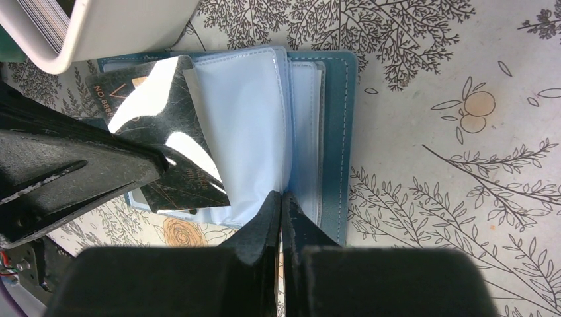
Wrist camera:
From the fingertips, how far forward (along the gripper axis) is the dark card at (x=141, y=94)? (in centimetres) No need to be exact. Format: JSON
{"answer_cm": 5}

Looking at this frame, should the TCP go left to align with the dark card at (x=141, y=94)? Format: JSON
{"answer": true}

